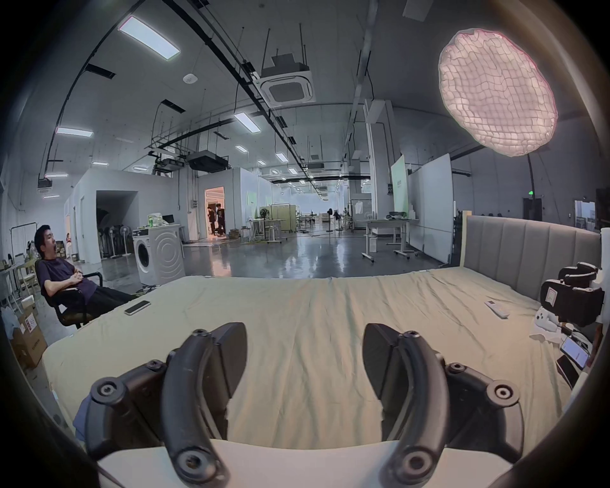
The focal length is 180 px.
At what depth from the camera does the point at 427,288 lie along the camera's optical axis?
0.736 m

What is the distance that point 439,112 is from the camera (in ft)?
14.539

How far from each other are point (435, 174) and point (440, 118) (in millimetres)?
5558

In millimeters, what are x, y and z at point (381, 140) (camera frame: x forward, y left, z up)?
(5214, -2602, 3569)

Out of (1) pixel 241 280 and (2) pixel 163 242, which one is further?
(2) pixel 163 242

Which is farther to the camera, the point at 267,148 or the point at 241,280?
the point at 267,148

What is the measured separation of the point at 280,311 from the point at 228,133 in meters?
7.732

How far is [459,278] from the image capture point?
0.777 m

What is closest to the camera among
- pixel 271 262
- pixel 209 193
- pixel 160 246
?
pixel 160 246

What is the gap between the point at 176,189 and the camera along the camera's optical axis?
6.135 meters

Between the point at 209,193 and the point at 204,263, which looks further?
the point at 209,193

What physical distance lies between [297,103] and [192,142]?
17.631ft

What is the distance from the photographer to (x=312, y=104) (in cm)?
521.0

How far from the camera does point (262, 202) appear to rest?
7.608m

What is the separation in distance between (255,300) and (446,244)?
114.84 inches

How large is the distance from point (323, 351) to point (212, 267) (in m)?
3.397

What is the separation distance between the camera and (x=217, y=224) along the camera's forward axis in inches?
280.69

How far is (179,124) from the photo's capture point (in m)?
4.447

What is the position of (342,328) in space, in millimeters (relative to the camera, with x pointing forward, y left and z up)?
(534, -120, -270)

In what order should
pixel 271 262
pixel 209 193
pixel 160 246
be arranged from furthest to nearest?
pixel 209 193 → pixel 271 262 → pixel 160 246

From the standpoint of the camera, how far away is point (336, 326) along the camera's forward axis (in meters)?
0.549

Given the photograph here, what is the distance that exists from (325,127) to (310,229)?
14.064 feet

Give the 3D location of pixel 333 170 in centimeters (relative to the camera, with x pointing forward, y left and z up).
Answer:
(738.2, -123.6, 321.4)
